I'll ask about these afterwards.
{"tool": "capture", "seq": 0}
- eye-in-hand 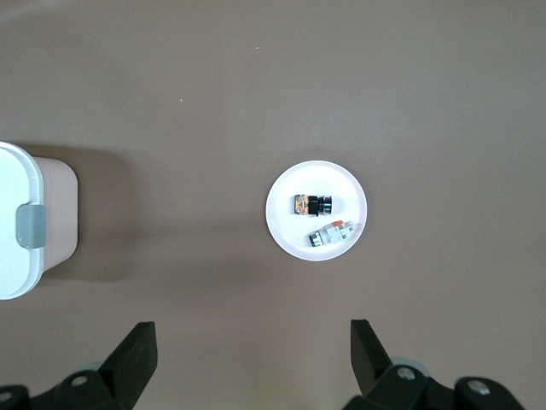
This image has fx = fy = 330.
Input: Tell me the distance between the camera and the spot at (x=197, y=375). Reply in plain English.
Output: 66.4 cm or so.
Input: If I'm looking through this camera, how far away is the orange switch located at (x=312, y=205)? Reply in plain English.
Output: The depth is 59.7 cm.
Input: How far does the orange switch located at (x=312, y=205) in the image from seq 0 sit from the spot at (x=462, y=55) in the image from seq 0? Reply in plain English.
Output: They're about 38.0 cm apart.
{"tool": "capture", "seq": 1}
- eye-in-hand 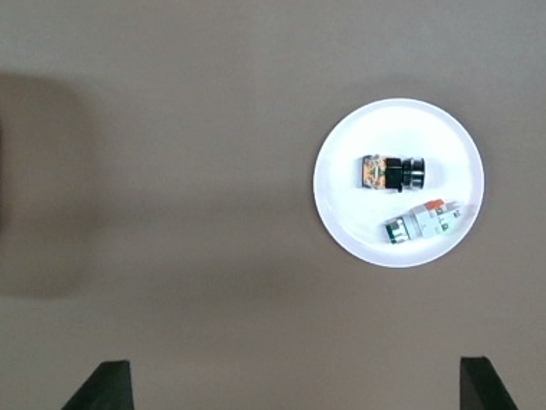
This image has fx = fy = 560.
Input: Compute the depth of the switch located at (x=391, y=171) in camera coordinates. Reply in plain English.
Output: The switch located at (x=391, y=171) sits about 58.7 cm away.
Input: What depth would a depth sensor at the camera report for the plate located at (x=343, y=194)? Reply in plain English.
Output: Maybe 61.6 cm.
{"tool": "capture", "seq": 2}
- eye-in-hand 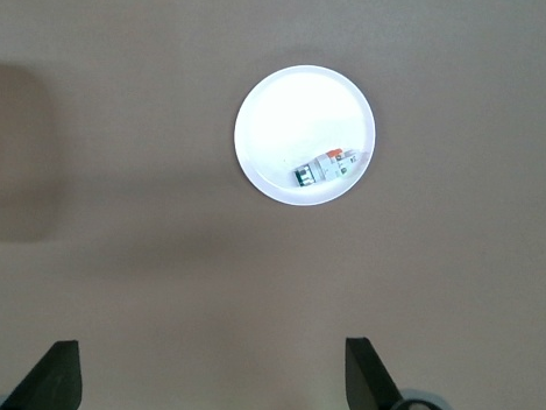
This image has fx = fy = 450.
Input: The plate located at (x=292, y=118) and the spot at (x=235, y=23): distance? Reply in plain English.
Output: Close to 14.4 cm.
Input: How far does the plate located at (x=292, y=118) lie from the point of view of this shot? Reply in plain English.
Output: I'd say 60.2 cm.
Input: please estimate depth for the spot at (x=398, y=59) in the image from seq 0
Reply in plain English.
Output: Roughly 59.0 cm.
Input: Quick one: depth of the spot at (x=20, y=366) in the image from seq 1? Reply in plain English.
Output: I'd estimate 70.5 cm.
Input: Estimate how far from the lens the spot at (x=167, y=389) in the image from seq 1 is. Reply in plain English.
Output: I'd estimate 68.7 cm.
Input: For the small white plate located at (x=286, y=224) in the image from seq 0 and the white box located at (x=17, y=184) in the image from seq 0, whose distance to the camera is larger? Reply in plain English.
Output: The small white plate, by depth.
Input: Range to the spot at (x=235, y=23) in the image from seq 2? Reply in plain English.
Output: Around 57.6 cm.
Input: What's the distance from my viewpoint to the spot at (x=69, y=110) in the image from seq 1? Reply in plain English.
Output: 64.6 cm or so.
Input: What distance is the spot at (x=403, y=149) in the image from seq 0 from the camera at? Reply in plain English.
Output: 60.7 cm, roughly.
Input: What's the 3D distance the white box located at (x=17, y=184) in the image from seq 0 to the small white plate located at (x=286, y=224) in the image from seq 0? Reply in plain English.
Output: My estimate is 42.5 cm.
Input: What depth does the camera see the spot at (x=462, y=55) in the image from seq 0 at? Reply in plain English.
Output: 58.6 cm, roughly.
